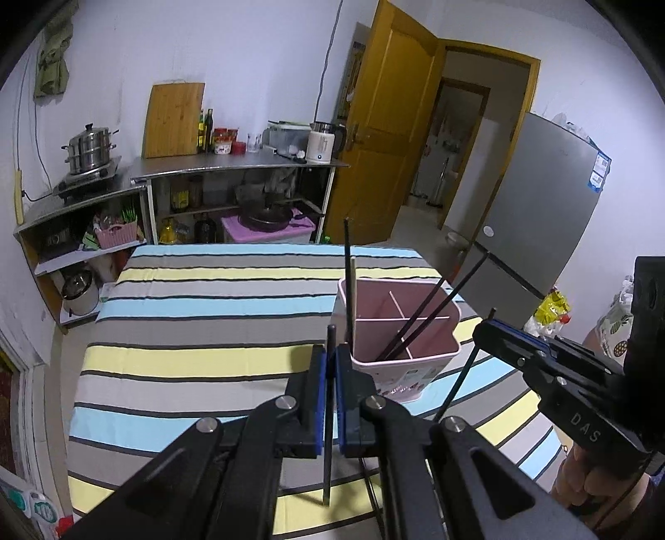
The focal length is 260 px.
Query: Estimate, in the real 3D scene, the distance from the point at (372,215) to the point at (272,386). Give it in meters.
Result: 1.894
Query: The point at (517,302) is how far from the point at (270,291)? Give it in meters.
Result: 1.178
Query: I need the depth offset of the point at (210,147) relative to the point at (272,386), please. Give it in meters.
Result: 0.905
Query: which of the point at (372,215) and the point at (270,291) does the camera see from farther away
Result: point at (372,215)
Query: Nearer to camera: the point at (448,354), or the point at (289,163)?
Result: point at (448,354)
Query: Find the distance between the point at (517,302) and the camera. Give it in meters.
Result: 1.010
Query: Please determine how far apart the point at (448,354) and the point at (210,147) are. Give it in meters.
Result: 1.529
